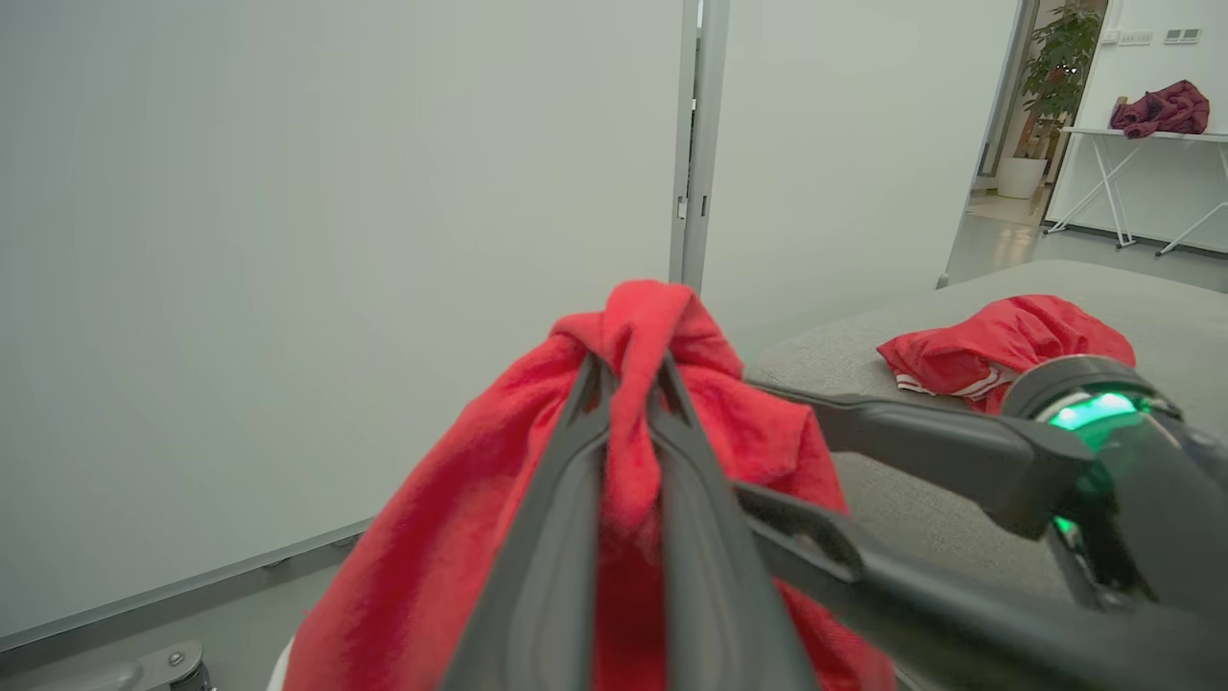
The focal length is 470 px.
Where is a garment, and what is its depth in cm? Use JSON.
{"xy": [965, 358], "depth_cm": 42.2}
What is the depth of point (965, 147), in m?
1.184
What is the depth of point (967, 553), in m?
0.386
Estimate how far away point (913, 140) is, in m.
1.052
